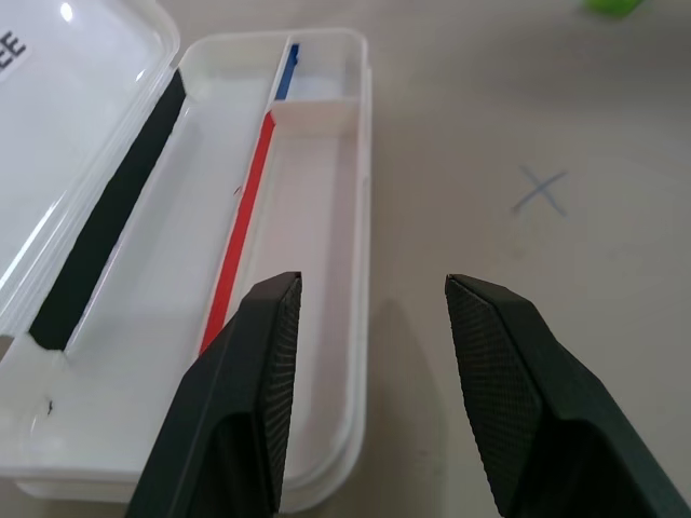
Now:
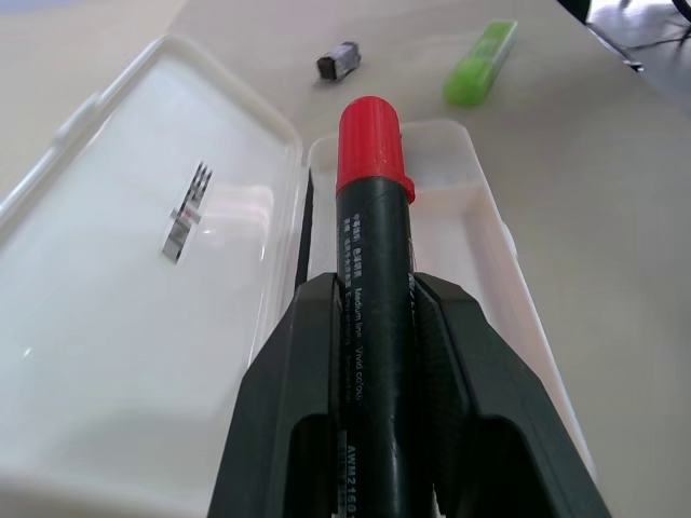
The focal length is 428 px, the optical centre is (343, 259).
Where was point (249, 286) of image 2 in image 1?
[52, 187]
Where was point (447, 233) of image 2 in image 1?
[314, 151]
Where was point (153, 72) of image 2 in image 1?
out of view
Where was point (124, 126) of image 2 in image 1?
out of view
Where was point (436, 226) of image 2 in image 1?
[305, 143]
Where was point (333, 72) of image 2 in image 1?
out of view
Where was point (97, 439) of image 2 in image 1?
out of view
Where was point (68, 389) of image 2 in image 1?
out of view
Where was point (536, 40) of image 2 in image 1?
out of view
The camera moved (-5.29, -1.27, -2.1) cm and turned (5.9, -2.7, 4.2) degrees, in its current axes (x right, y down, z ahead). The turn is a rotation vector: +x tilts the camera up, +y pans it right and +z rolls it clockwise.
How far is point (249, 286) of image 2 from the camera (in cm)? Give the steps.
Same point in image 1: (52, 187)
Lens distortion: small
With the camera's turn undone = (52, 187) rotated by (-5.9, 2.7, -4.2) degrees = (80, 253)
Parallax in x = 80 - 249 = -169 px
Pixels from centre = 80 - 343 = -263 px
Depth = (focal length * move right - pixels from centre * move ahead) / parallax = (428 * (-5.29) - (-263) * (-2.1)) / (-169) = (-2264.12 - 552.3) / (-169) = -2816.42 / (-169) = 16.7 cm
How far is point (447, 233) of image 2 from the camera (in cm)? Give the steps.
Same point in image 1: (314, 151)
Lens distortion: small
With the camera's turn undone = (314, 151) rotated by (-5.9, 2.7, -4.2) degrees = (329, 199)
Parallax in x = 329 - 447 = -118 px
Pixels from centre = 329 - 343 = -14 px
Depth = (focal length * move right - pixels from centre * move ahead) / parallax = (428 * (-5.29) - (-14) * (-2.1)) / (-118) = (-2264.12 - 29.4) / (-118) = -2293.52 / (-118) = 19.4 cm
